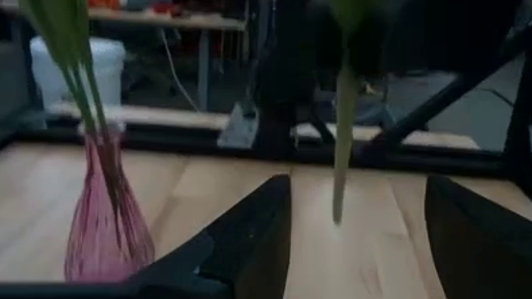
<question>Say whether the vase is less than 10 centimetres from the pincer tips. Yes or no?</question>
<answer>No.</answer>
